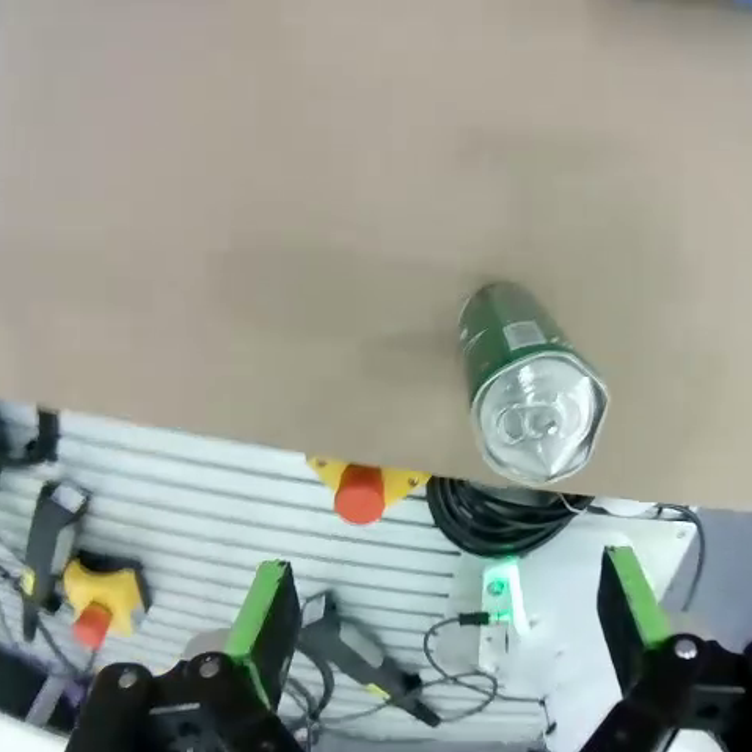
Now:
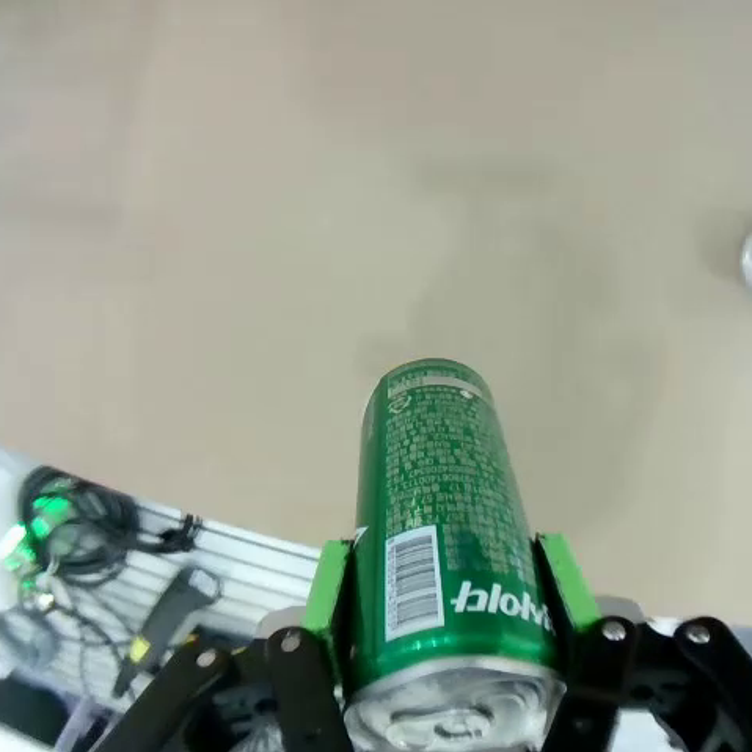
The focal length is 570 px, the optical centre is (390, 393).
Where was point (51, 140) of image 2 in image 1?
out of view
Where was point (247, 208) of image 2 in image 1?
out of view
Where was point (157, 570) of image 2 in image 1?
[26, 488]
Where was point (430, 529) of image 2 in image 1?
moved
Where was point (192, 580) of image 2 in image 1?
[54, 495]
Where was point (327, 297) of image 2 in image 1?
[50, 131]
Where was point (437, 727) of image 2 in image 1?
moved
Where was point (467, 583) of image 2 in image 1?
moved
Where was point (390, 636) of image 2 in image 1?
moved
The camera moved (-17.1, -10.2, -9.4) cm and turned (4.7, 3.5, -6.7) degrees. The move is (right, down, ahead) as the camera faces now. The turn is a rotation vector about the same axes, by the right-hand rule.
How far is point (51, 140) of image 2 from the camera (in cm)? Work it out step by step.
Same point in image 1: out of view, so can't triangulate
Depth by eye ≈ 36.2 cm
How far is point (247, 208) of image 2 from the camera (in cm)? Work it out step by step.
Same point in image 1: out of view, so can't triangulate
Depth by eye ≈ 37.0 cm
